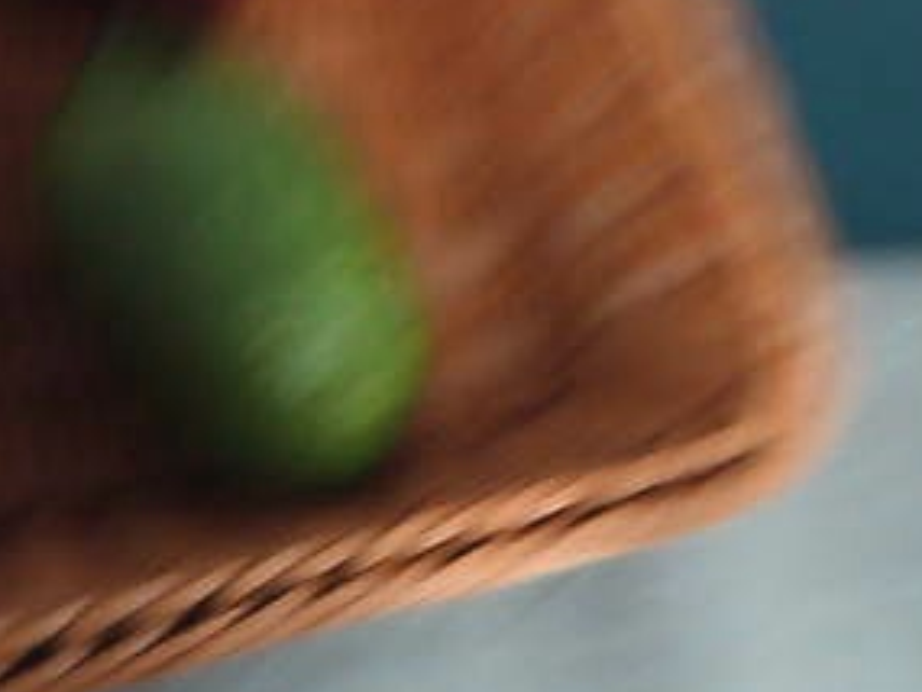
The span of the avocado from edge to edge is 0.045 meters.
